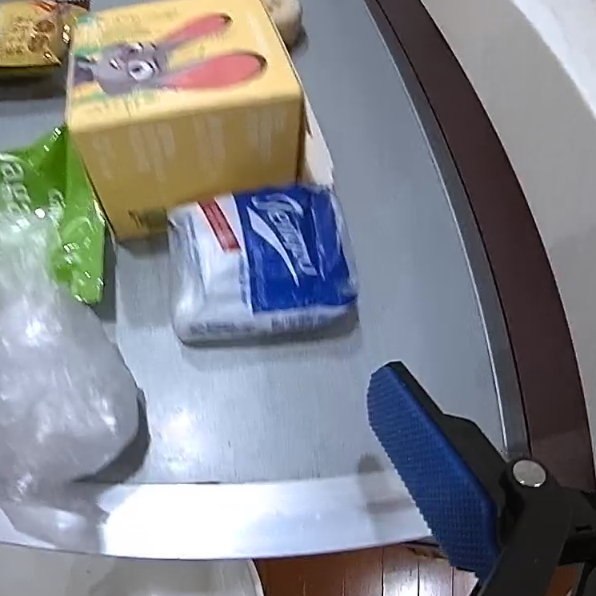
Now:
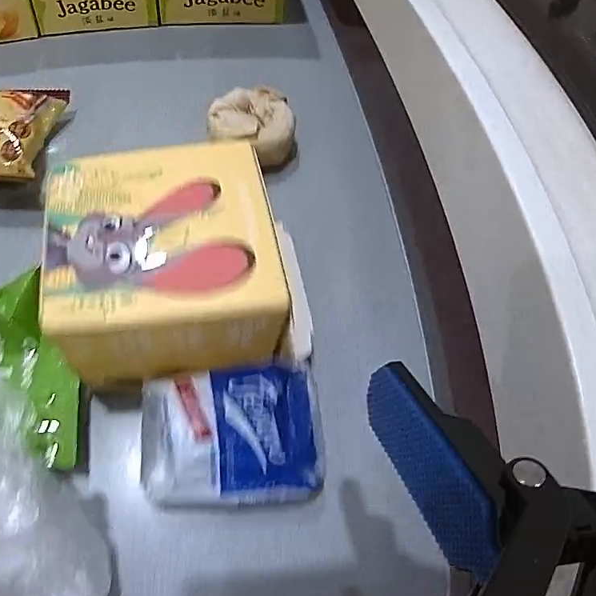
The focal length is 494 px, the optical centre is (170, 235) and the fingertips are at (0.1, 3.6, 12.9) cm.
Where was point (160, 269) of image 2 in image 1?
[179, 74]
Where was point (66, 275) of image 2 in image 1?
[91, 87]
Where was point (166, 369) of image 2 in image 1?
[190, 194]
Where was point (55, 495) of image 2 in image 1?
[80, 318]
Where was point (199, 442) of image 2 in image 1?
[227, 253]
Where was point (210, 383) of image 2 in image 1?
[234, 200]
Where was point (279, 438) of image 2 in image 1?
[308, 251]
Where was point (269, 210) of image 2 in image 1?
[280, 41]
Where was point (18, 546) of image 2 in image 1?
[37, 364]
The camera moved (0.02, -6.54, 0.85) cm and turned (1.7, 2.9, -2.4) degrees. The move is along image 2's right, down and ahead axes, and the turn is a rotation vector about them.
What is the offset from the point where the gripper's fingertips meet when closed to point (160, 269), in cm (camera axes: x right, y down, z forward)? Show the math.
In image 1: (179, 74)
Lens distortion: small
Without the rotation = (179, 74) rotated by (-1.7, -2.9, 2.4) degrees = (160, 90)
Disparity in y = 90 - 269 = -179 px
Pixels from centre = 90 - 235 = -145 px
Depth = (focal length · move down - pixels from centre · move ahead) / disparity = (494 · (-6.54) - (-145) · 0.85) / (-179) = (-3230.76 - (-123.25)) / (-179) = -3107.51 / (-179) = 17.4 cm
Right of the camera = (x - centre x) · depth / focal length = (160 - 170) · 17.4 / 494 = -0.4 cm
Down from the camera = (y - centre y) · depth / focal length = (269 - 235) · 17.4 / 494 = 1.2 cm
From the fingertips = (right, down, depth) - fingertips = (-0.4, 1.2, 17.4) - (0.1, 3.6, 12.9) = (-0.5, -2.4, 4.5) cm
Between the fingers? no
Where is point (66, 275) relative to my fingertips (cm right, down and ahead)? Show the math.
In image 1: (91, 87)
Lens distortion: small
Without the rotation = (91, 87) rotated by (-1.7, -2.9, 2.4) degrees = (72, 98)
Disparity in y = 98 - 275 = -177 px
Pixels from centre = 98 - 235 = -137 px
Depth = (focal length · move down - pixels from centre · move ahead) / disparity = (494 · (-6.54) - (-137) · 0.85) / (-177) = (-3230.76 - (-116.45)) / (-177) = -3114.31 / (-177) = 17.6 cm
Right of the camera = (x - centre x) · depth / focal length = (66 - 170) · 17.6 / 494 = -3.7 cm
Down from the camera = (y - centre y) · depth / focal length = (275 - 235) · 17.6 / 494 = 1.4 cm
From the fingertips = (right, down, depth) - fingertips = (-3.7, 1.4, 17.6) - (0.1, 3.6, 12.9) = (-3.8, -2.2, 4.7) cm
Between the fingers? no
